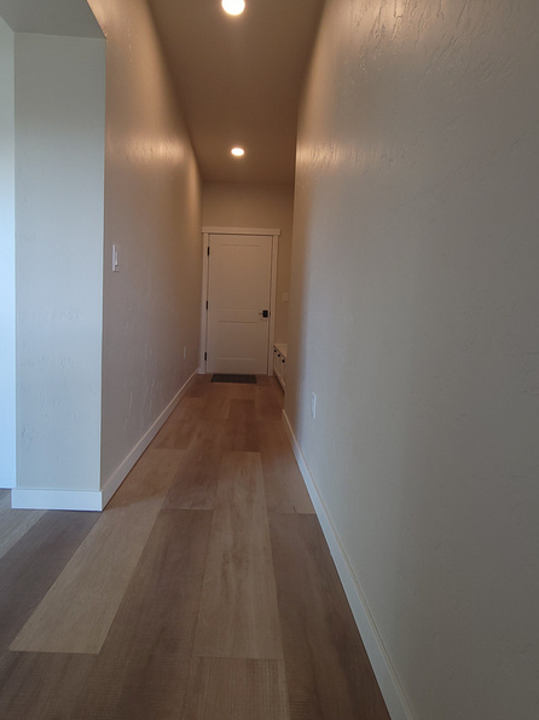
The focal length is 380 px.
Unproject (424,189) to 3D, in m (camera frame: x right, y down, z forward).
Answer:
(0.34, -0.38, 0.85)

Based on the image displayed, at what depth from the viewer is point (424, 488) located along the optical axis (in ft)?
2.74

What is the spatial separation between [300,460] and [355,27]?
2127 millimetres

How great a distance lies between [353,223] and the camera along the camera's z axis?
142cm

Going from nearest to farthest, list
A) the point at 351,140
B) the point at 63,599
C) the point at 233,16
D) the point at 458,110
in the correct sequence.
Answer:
the point at 458,110 < the point at 63,599 < the point at 351,140 < the point at 233,16

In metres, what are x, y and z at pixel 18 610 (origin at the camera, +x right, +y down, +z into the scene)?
(-0.77, 0.76, 1.17)

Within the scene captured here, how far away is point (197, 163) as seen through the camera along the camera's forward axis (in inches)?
180

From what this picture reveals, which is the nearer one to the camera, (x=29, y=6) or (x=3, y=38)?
(x=29, y=6)

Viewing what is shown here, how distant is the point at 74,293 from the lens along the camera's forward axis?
5.40 feet

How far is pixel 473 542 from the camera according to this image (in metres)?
0.68

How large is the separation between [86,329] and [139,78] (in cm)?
150

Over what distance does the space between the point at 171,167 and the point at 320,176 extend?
60.0 inches

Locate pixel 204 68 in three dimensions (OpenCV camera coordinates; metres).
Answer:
(-0.50, -2.23, 2.72)

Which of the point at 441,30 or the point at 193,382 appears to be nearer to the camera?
the point at 441,30

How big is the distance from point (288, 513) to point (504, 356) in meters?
1.46

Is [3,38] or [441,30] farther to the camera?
[3,38]

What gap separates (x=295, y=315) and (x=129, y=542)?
1.88 meters

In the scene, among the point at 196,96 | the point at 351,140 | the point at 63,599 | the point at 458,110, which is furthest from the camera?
the point at 196,96

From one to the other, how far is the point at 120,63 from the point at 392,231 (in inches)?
64.9

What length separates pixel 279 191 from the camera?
17.7ft

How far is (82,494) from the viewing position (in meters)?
1.76

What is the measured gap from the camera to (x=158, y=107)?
2.46m

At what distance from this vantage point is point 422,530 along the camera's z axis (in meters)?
0.84
